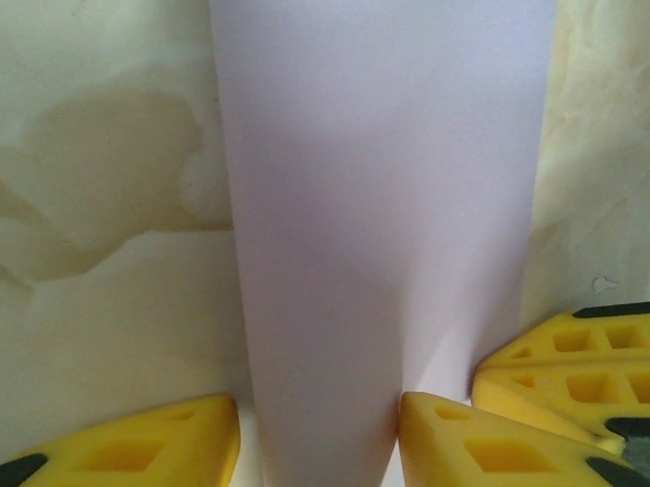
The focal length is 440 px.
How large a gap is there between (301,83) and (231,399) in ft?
0.21

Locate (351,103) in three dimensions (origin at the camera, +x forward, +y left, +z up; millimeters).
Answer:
(82, -5, 26)

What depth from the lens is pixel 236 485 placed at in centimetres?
9.7

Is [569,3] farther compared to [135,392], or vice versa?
[569,3]

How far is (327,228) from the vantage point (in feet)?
0.28

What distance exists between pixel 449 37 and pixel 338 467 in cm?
9.9

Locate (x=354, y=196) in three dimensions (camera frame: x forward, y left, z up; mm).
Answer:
(88, -6, 9)

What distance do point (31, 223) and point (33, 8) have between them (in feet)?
0.10

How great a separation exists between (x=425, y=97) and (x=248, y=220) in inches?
1.75

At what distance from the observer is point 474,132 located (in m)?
0.10

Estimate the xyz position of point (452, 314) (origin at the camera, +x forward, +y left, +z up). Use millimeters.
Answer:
(114, -33, -19)

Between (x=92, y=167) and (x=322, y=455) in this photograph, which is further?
(x=322, y=455)

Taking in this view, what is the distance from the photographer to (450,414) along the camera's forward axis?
81 millimetres

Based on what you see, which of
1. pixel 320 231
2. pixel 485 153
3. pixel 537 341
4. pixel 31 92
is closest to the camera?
pixel 31 92

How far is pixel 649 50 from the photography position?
0.428 feet

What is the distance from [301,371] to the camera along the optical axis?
9.2 centimetres

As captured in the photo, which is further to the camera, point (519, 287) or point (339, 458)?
point (519, 287)

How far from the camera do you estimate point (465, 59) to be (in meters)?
0.09

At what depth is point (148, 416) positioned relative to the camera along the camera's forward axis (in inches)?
2.98

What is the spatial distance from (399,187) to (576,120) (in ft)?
0.21

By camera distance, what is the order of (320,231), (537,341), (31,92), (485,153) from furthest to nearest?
(537,341) → (485,153) → (320,231) → (31,92)

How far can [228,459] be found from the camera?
3.63 inches

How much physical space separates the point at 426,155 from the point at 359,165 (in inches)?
0.71
